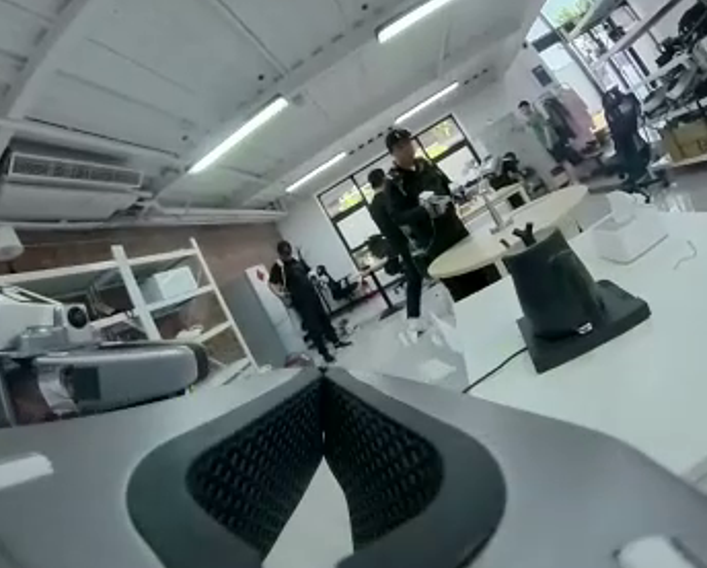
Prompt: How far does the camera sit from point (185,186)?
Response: 11.4 feet

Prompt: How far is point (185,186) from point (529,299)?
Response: 13.3 feet

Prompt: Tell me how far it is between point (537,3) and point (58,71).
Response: 16.9 feet

